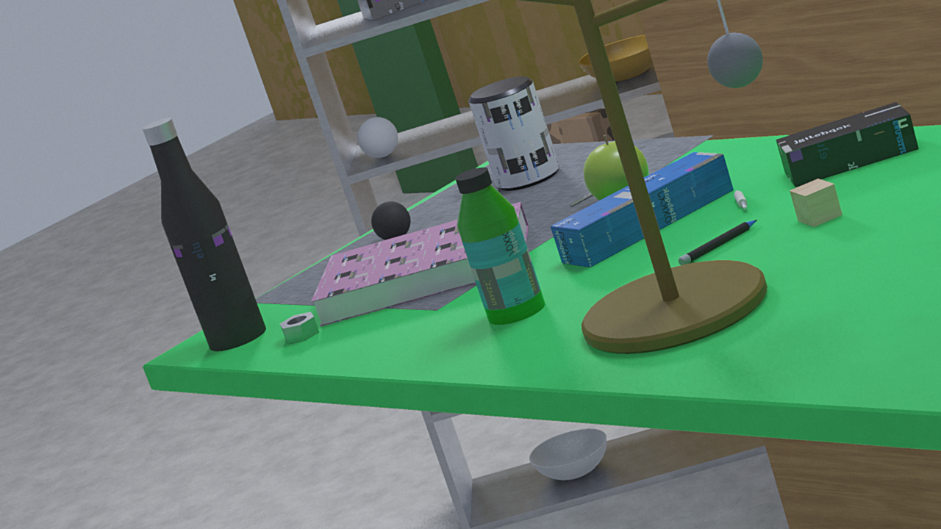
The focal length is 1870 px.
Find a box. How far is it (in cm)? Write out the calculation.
Position in the image: (847, 144)
Edge pixels: (782, 164), (912, 124)
Apparent size = sqrt((912 - 782)^2 + (164 - 124)^2) = 136 px
Actual size ≈ 12.5 cm
Depth = focal length * actual size / apparent size = 1870 * 12.5 / 136 = 171.9 cm
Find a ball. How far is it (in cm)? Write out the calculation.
Position in the image: (735, 60)
Edge pixels: (707, 60), (762, 60)
Apparent size = 762 - 707 = 55 px
Actual size ≈ 4.2 cm
Depth = focal length * actual size / apparent size = 1870 * 4.2 / 55 = 142.8 cm
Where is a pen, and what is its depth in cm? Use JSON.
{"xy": [715, 242], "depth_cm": 166.9}
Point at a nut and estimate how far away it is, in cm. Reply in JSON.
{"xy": [299, 328], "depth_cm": 179.1}
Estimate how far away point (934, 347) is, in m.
1.327
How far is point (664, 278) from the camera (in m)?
1.536
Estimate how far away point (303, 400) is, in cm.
171.9
